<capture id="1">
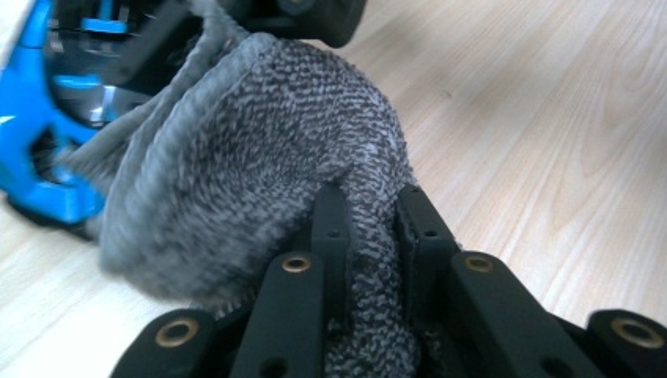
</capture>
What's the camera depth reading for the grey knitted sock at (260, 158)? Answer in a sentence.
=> The z-distance from the camera to the grey knitted sock at (260, 158) is 0.080 metres.
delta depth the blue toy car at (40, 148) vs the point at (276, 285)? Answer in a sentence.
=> Measured from the camera, the blue toy car at (40, 148) sits behind the point at (276, 285) by 0.044 metres.
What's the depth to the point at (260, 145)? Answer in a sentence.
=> Measured from the camera, the point at (260, 145) is 0.079 metres away.
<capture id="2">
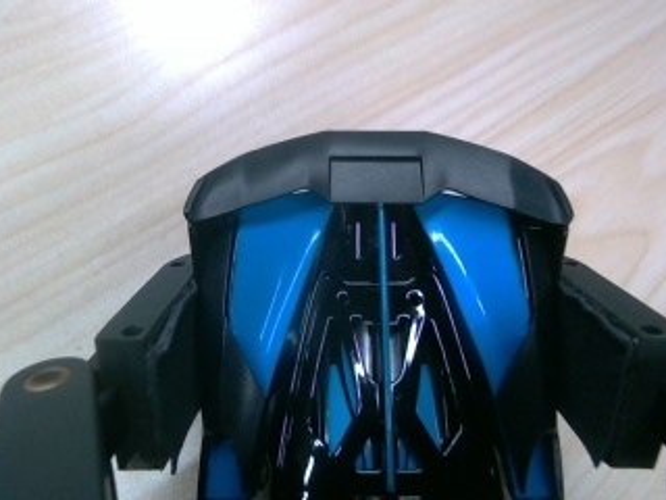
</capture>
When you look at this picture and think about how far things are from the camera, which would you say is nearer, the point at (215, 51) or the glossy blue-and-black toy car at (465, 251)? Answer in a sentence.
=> Measured from the camera, the closer of the point at (215, 51) and the glossy blue-and-black toy car at (465, 251) is the glossy blue-and-black toy car at (465, 251).
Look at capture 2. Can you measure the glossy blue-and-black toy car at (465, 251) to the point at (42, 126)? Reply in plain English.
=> Straight-line distance, the glossy blue-and-black toy car at (465, 251) to the point at (42, 126): 0.134 metres.
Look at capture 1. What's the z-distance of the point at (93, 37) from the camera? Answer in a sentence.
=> Seen from the camera, the point at (93, 37) lies at a depth of 0.114 metres.
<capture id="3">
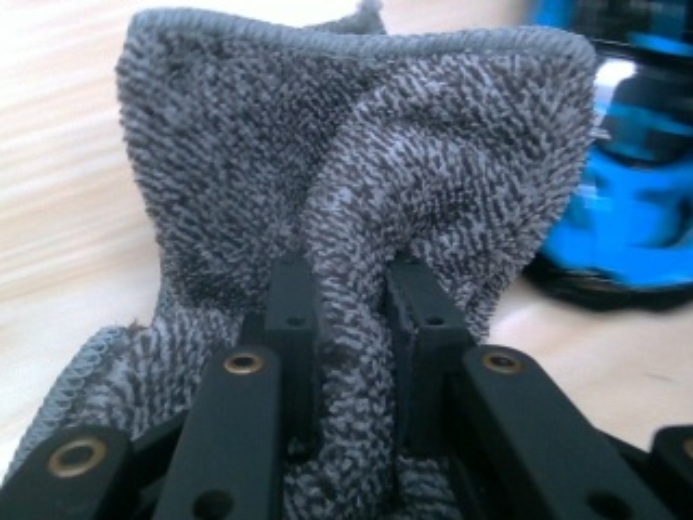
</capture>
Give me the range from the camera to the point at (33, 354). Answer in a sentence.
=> Looking through the camera, the point at (33, 354) is about 0.114 metres away.
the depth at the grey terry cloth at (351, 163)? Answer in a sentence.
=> The distance from the camera to the grey terry cloth at (351, 163) comes out to 0.089 metres.
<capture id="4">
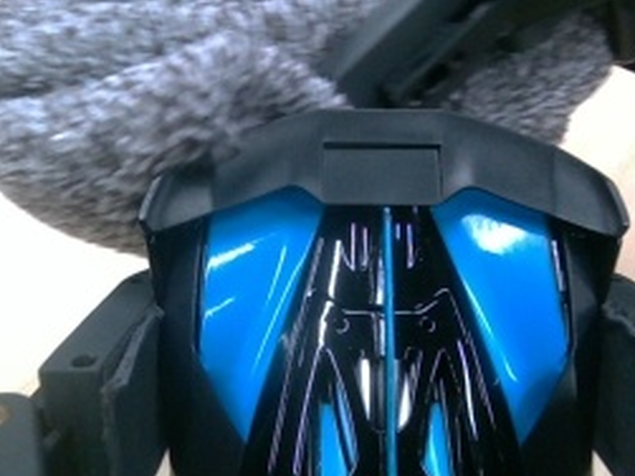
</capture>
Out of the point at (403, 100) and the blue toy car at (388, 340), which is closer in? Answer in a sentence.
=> Between the point at (403, 100) and the blue toy car at (388, 340), the one that comes first in depth is the blue toy car at (388, 340).
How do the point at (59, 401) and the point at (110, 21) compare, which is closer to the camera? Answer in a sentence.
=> Between the point at (59, 401) and the point at (110, 21), the one that comes first in depth is the point at (59, 401).
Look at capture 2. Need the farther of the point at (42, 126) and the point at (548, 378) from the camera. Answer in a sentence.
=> Comparing the point at (548, 378) and the point at (42, 126), the more distant object is the point at (42, 126).
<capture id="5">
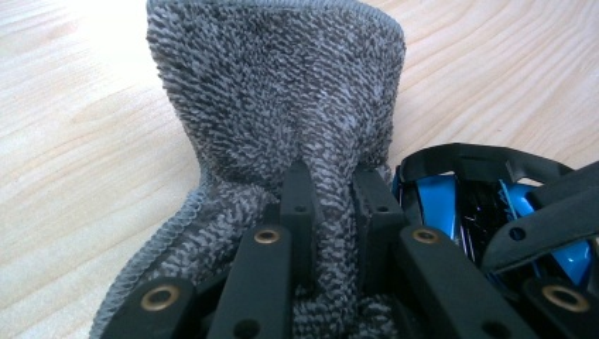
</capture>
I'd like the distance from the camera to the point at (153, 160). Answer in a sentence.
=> The camera is separated from the point at (153, 160) by 0.125 metres.
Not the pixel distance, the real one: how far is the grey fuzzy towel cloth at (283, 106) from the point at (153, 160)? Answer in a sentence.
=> As the crow flies, the grey fuzzy towel cloth at (283, 106) to the point at (153, 160) is 0.068 metres.
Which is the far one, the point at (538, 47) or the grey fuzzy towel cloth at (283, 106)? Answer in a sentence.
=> Of the point at (538, 47) and the grey fuzzy towel cloth at (283, 106), the one sitting further away is the point at (538, 47).
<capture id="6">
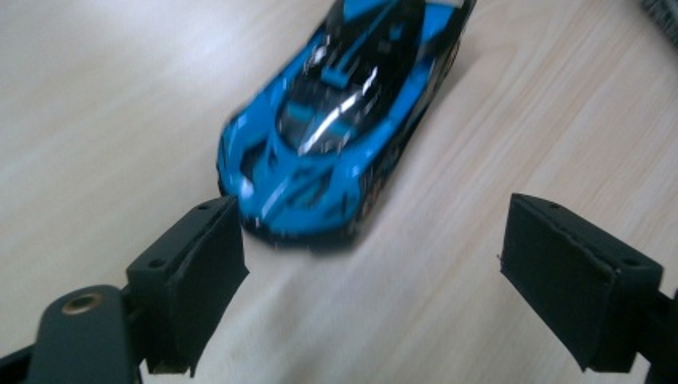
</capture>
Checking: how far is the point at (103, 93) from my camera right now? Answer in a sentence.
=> In camera coordinates, the point at (103, 93) has a depth of 0.187 metres.
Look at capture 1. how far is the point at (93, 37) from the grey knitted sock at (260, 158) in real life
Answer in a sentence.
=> The distance from the grey knitted sock at (260, 158) to the point at (93, 37) is 0.084 metres.
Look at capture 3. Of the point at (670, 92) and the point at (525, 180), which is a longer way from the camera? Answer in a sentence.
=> Measured from the camera, the farther of the point at (670, 92) and the point at (525, 180) is the point at (670, 92).
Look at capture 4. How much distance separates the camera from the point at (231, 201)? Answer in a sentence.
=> Looking through the camera, the point at (231, 201) is about 0.078 metres away.
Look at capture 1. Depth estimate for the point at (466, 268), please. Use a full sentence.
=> The distance from the camera to the point at (466, 268) comes out to 0.067 metres.
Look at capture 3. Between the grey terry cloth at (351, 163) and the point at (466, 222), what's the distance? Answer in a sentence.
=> As the crow flies, the grey terry cloth at (351, 163) to the point at (466, 222) is 0.026 metres.
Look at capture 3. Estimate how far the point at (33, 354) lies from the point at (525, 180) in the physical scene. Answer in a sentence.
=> A string stretched from the point at (525, 180) to the point at (33, 354) would measure 0.124 metres.
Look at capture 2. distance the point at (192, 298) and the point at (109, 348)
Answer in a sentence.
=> The distance of the point at (192, 298) from the point at (109, 348) is about 0.017 metres.
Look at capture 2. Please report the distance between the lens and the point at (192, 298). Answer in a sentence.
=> From where the picture was taken, the point at (192, 298) is about 0.079 metres away.
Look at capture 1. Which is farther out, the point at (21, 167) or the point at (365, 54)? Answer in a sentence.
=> Depth comparison of the point at (21, 167) and the point at (365, 54): the farther is the point at (365, 54).
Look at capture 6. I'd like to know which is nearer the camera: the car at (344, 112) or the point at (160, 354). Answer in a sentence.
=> Between the car at (344, 112) and the point at (160, 354), the lens is nearest to the point at (160, 354).
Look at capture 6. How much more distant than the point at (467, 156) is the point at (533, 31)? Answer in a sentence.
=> Along the optical axis, the point at (533, 31) is offset behind the point at (467, 156) by 0.039 metres.
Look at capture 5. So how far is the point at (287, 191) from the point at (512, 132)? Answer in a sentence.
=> As the crow flies, the point at (287, 191) to the point at (512, 132) is 0.143 metres.
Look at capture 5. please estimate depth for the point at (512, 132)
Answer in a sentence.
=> The range from the camera to the point at (512, 132) is 0.159 metres.
